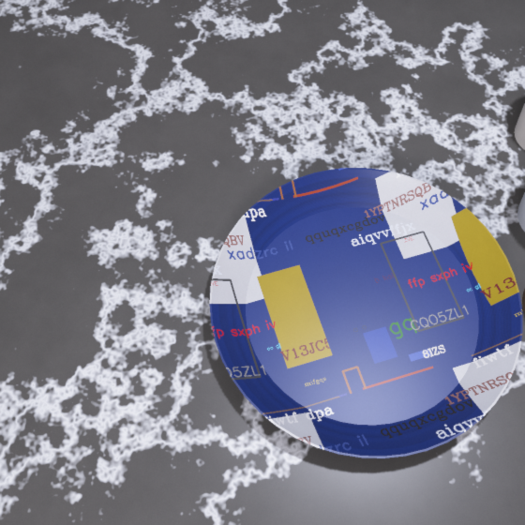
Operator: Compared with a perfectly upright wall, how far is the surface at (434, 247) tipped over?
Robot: approx. 90°
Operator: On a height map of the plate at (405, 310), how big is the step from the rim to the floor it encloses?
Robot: approx. 2 cm
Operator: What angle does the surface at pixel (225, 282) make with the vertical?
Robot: approx. 51°
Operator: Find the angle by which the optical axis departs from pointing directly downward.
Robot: approx. 26°
